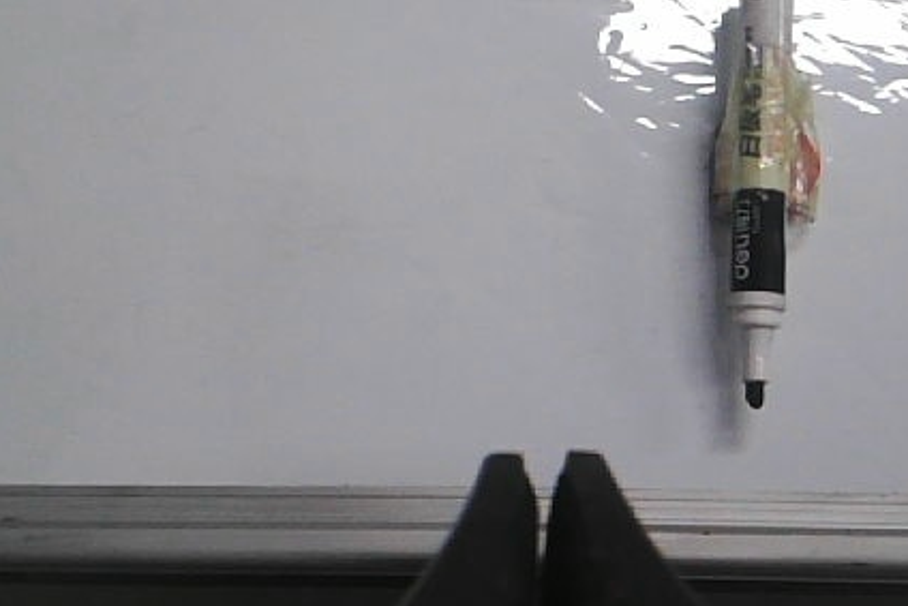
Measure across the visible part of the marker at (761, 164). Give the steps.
True span ≈ 1.5 cm
Edges: (734, 164), (790, 165)
Span in the image = sqrt((790 - 734)^2 + (165 - 164)^2) = 56 px
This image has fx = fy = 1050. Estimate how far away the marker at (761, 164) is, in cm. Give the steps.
Distance from the camera = focal length * true span / span in the image = 1050 * 1.5 / 56 = 28.1 cm
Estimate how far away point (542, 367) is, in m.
0.293
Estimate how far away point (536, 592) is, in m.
0.102
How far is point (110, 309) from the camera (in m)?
0.295
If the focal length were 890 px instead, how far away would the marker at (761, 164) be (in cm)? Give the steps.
Distance from the camera = focal length * true span / span in the image = 890 * 1.5 / 56 = 23.8 cm
